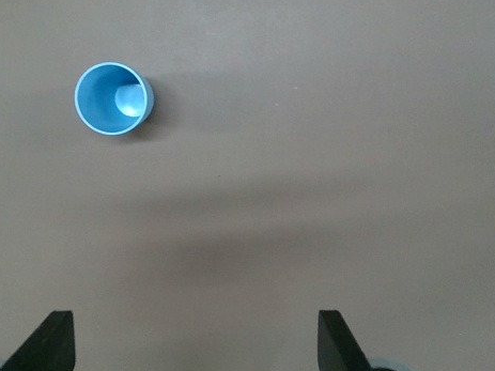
Looking at the blue cup, how wide is it?
[A] 9.5 centimetres
[B] 5.6 centimetres
[C] 16.3 centimetres
[A]
For this image, determine the depth of the blue cup.
[A] 87.6 centimetres
[B] 55.1 centimetres
[B]
